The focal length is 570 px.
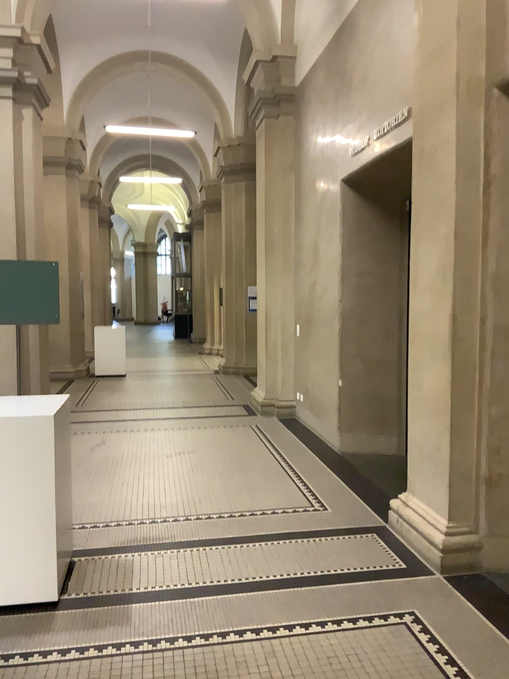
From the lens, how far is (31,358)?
3658 millimetres

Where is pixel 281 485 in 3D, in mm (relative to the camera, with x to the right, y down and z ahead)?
(228, 1268, 4680)

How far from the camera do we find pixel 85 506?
167 inches

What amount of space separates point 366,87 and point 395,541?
11.6 feet

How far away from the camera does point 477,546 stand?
329 cm

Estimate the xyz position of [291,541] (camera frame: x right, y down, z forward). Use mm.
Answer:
(248, 1355, 3668)

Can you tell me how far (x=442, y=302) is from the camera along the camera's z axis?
3.39 metres

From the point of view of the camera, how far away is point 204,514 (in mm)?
4090

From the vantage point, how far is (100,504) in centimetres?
428

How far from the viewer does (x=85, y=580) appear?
315 centimetres

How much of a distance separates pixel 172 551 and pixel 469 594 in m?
1.73

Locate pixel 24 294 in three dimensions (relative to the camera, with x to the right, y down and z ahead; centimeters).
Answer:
(-146, -24, 360)

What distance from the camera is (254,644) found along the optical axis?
2574 mm

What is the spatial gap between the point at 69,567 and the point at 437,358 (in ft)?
8.30

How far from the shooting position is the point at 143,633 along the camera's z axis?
267 centimetres

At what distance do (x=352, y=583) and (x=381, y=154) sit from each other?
321 cm

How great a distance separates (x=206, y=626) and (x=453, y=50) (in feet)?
11.0

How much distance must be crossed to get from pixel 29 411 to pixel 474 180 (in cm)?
276
